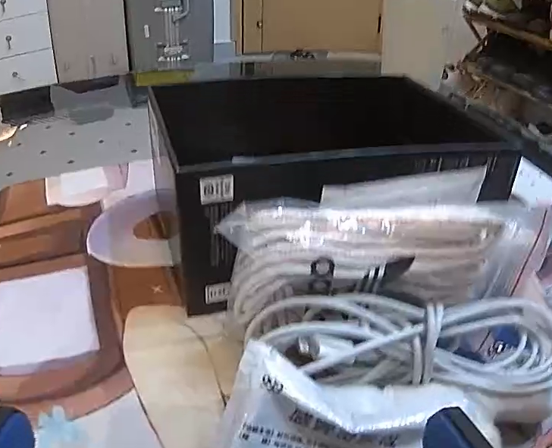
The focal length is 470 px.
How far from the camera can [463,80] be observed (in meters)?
1.92

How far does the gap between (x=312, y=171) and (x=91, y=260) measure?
130mm

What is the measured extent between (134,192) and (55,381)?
6.09 inches

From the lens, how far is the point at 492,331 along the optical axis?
16.0cm

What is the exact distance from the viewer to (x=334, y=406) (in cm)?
12.6

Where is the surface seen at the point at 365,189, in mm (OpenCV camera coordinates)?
(34, -13, 173)

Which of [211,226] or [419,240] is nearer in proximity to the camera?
[419,240]

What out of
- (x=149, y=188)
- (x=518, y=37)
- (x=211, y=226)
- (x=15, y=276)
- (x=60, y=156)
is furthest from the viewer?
(x=518, y=37)

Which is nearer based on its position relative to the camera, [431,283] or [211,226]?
[431,283]

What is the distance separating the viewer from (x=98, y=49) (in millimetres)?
1671

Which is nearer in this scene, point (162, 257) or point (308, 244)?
point (308, 244)

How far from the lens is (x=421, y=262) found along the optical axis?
15.7 centimetres

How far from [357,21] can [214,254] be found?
2639mm

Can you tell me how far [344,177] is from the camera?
19.2 cm

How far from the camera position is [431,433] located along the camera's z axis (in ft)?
0.34

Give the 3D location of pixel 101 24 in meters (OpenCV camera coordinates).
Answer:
(-0.657, -0.797, 1.615)

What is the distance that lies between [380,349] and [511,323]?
0.181ft

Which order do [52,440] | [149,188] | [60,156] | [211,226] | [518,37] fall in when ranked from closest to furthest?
[52,440] < [211,226] < [149,188] < [60,156] < [518,37]

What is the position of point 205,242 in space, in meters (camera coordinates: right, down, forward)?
(-0.028, 0.008, 0.186)

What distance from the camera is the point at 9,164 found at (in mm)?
340

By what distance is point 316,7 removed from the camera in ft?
7.79

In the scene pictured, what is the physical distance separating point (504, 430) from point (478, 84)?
198.6 centimetres

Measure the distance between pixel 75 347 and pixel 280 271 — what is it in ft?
0.33
